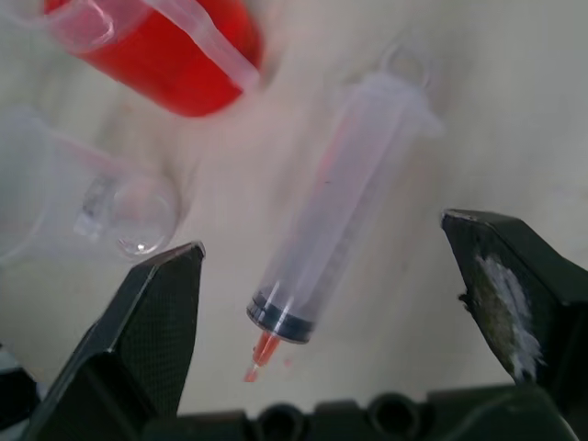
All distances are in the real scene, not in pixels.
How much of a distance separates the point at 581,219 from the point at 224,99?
0.616 feet

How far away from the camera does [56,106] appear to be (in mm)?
262

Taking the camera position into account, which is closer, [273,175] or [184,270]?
[184,270]

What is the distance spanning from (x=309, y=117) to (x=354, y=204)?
2.42 inches

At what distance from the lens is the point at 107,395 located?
60mm

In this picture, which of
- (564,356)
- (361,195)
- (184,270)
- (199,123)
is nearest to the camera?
(564,356)

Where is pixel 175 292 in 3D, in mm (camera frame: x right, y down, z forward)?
(-25, 16, 81)

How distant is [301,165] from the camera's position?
0.618ft

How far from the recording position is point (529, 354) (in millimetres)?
65

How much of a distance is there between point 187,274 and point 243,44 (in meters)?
0.163

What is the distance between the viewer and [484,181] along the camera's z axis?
0.155m

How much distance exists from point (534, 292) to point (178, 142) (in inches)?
8.25

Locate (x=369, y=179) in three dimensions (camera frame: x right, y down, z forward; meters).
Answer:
(0.036, -0.018, 0.162)

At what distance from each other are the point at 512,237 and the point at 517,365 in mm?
24

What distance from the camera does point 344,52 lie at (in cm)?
19.3

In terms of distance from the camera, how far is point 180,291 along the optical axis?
84 millimetres

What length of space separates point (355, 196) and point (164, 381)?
0.376ft

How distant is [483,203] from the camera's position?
0.501ft

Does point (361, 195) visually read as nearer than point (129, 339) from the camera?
No

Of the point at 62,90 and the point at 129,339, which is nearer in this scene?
the point at 129,339

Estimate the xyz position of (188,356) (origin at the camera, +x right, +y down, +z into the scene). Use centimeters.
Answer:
(-2.3, 3.1, 8.1)

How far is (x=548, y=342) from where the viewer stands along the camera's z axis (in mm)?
60

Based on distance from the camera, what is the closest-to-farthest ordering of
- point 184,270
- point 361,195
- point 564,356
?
point 564,356, point 184,270, point 361,195
